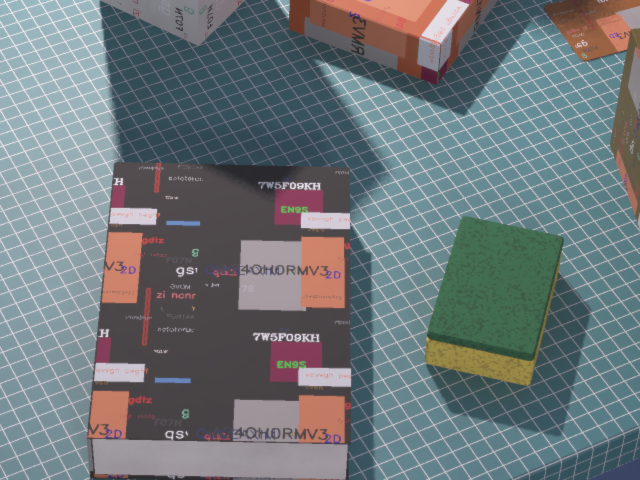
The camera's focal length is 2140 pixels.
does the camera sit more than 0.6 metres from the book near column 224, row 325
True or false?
true
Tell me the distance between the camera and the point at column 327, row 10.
1.277 metres
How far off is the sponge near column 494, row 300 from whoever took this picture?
1.127 metres
